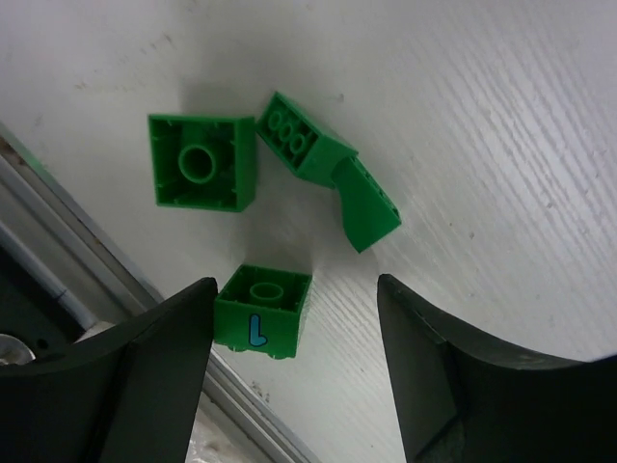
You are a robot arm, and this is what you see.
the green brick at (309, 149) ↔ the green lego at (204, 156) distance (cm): 4
